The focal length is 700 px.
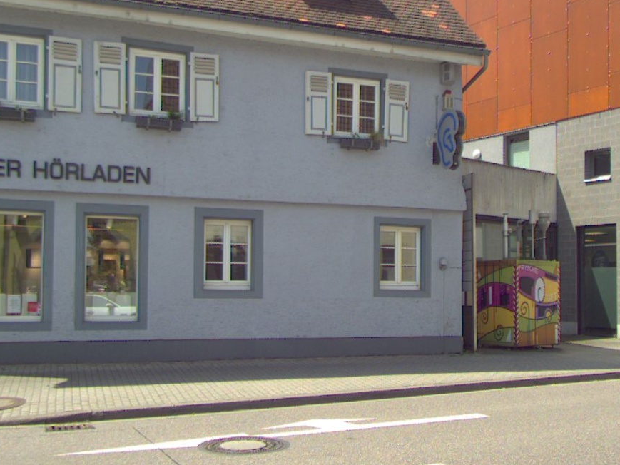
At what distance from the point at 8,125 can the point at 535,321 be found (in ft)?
37.3

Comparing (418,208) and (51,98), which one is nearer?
(51,98)

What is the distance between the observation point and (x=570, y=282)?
20.1m

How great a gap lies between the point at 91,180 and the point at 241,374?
4.07 metres

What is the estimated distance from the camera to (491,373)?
11339 millimetres

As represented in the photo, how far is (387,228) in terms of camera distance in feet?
46.0

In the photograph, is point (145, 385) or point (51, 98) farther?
point (51, 98)

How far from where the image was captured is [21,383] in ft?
31.6

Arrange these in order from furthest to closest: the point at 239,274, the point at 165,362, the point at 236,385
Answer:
the point at 239,274 > the point at 165,362 > the point at 236,385

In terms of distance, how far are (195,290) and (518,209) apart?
10.8 meters

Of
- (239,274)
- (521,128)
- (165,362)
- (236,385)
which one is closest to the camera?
(236,385)

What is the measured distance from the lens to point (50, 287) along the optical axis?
1147 cm

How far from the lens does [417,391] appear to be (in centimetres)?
1021

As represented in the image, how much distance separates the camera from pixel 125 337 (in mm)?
11842

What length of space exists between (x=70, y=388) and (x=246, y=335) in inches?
150

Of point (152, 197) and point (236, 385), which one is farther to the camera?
point (152, 197)

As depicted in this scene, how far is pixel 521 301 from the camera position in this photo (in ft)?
50.4

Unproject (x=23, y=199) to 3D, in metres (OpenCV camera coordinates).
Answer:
(-4.71, -0.51, 11.41)

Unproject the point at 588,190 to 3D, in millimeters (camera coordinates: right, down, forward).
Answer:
(7723, -1097, 19831)

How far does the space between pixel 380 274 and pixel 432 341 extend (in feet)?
7.44

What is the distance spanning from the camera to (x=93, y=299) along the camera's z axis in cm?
1193

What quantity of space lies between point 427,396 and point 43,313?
20.8 feet

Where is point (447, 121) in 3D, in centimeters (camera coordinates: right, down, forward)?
(260, -201, 1350)
